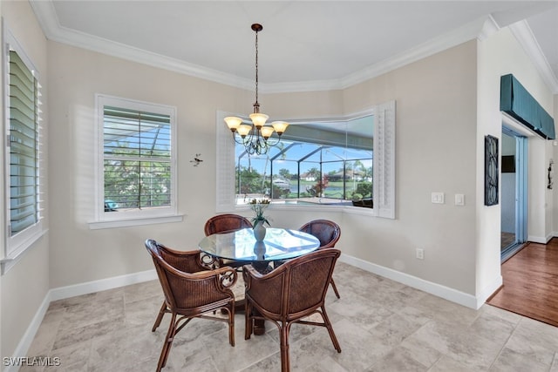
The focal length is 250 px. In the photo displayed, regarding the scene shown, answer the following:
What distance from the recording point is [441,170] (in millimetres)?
2865

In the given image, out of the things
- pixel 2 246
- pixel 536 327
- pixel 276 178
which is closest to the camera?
pixel 2 246

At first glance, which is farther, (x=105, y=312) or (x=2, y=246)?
(x=105, y=312)

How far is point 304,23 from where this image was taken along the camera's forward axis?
260cm

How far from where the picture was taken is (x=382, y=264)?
11.4 ft

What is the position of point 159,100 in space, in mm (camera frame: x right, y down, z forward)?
(-1592, -1143, 3328)

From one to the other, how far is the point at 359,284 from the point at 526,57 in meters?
4.27

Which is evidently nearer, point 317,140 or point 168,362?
point 168,362

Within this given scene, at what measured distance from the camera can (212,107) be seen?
373 cm

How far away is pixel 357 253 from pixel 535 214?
4.22 meters

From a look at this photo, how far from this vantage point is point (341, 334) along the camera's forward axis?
2.16 m

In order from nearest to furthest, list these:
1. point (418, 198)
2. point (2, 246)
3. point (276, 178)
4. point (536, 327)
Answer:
point (2, 246), point (536, 327), point (418, 198), point (276, 178)

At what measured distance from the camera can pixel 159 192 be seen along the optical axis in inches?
131

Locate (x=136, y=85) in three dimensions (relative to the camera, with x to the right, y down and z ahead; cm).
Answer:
(-182, -128, 317)

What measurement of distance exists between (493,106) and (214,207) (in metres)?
3.77

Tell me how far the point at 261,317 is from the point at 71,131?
9.44 ft

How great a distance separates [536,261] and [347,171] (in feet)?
11.0

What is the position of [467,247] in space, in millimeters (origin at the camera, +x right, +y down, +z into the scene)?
(2023, 664, 2666)

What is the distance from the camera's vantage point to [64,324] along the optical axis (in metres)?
2.29

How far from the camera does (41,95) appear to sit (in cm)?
247

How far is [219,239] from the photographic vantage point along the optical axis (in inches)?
101

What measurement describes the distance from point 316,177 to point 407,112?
179 centimetres

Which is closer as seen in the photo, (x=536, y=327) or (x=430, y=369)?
(x=430, y=369)
